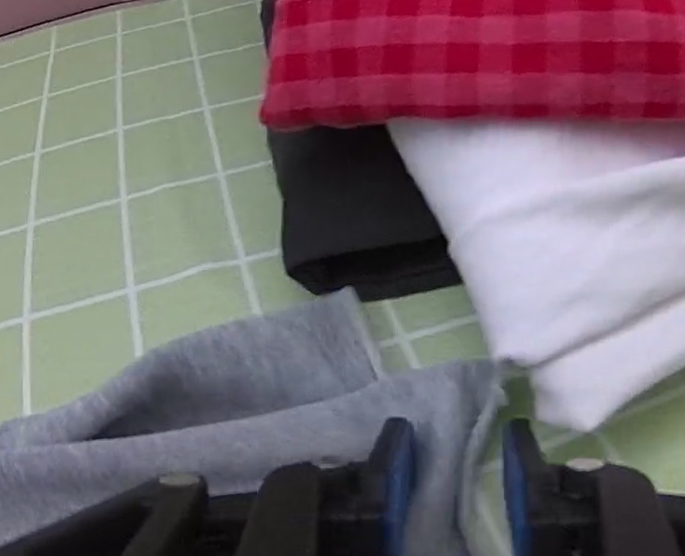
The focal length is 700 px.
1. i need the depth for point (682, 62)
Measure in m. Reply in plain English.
Looks like 0.143 m.
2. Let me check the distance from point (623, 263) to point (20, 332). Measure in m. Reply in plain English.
I'd say 0.183 m.
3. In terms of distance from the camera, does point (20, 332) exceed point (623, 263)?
yep
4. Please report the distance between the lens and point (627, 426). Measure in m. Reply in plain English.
It's roughly 0.176 m from the lens.
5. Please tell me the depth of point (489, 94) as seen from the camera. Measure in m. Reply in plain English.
0.156 m.
